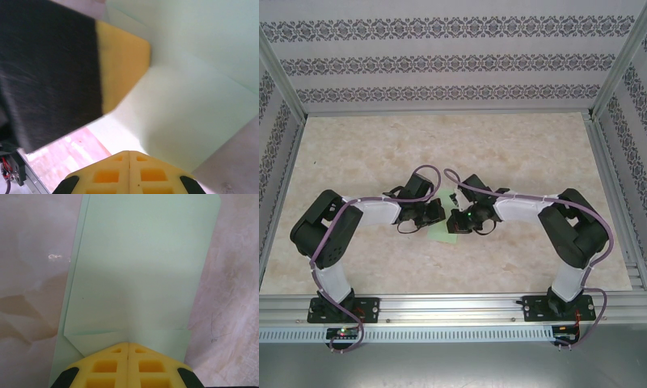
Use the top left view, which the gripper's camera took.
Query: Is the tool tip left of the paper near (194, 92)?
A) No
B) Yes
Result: B)
